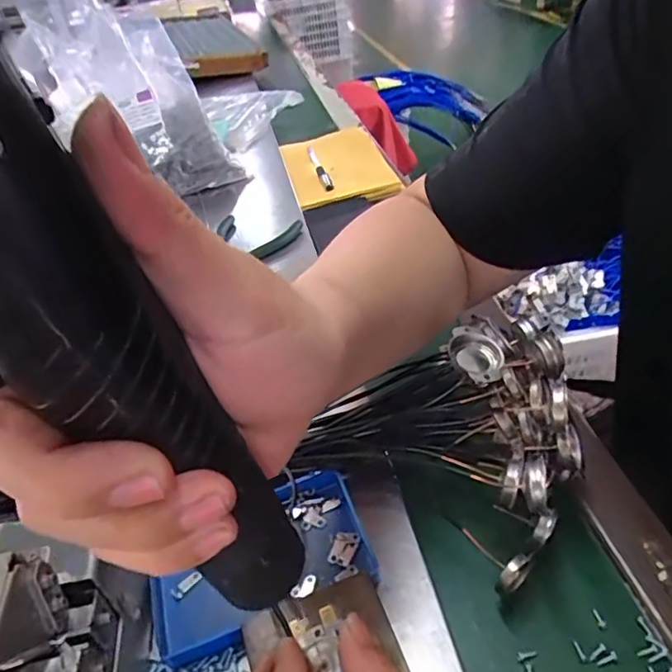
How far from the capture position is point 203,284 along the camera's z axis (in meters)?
0.131

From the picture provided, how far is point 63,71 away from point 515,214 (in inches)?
25.89

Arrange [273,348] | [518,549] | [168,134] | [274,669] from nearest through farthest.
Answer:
[273,348] → [274,669] → [518,549] → [168,134]

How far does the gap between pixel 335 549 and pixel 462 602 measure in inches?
2.91

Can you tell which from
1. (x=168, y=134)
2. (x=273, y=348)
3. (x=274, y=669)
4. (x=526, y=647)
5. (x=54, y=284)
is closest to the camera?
(x=54, y=284)

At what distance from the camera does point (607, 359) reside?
1175 millimetres

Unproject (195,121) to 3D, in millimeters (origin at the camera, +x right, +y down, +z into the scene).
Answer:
(-177, -269, 704)

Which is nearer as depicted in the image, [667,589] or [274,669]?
[274,669]

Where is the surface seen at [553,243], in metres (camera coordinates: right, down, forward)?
(0.134, -0.057, 0.345)

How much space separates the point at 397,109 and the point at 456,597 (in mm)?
2370

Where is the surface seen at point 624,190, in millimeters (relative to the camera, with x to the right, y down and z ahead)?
(159, -80, 310)

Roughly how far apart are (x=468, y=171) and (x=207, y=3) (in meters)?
1.996

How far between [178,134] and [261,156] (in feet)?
0.530

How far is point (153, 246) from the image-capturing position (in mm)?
120

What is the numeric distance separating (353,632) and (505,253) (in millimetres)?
239

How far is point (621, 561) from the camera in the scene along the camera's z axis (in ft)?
1.011

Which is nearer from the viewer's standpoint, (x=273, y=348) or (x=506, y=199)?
(x=273, y=348)

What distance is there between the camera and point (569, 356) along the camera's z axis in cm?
117.5

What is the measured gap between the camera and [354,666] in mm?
222

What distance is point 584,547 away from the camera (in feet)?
1.035

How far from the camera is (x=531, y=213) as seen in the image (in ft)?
1.120

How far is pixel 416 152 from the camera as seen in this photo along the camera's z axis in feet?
7.681

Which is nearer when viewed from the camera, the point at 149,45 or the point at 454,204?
the point at 454,204
